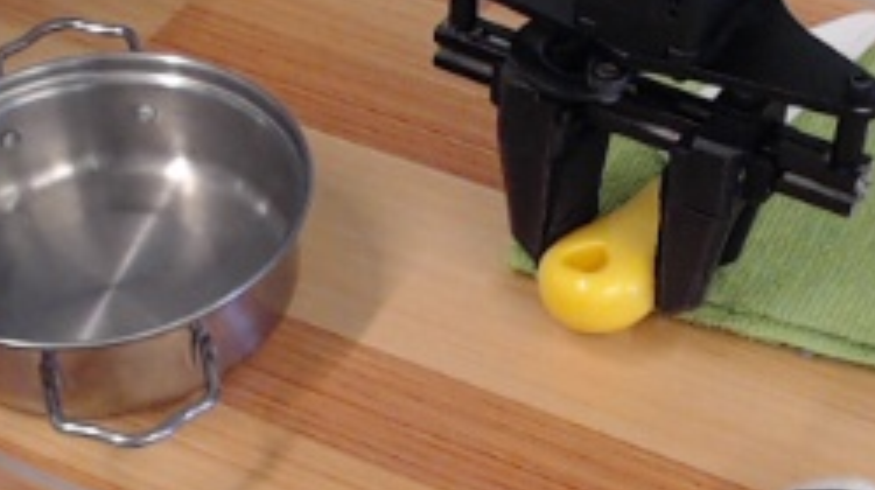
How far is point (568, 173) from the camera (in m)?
0.48
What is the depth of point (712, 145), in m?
0.44
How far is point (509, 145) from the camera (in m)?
0.47
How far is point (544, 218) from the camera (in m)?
0.48
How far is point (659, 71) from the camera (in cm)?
43.9
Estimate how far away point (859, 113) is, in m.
0.43
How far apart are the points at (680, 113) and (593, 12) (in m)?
0.03
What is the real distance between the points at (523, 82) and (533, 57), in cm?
0.6
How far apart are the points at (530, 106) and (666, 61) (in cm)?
3.7
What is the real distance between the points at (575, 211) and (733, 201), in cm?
5.9
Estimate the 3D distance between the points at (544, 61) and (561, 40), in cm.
0.6
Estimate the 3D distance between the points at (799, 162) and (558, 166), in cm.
5.9
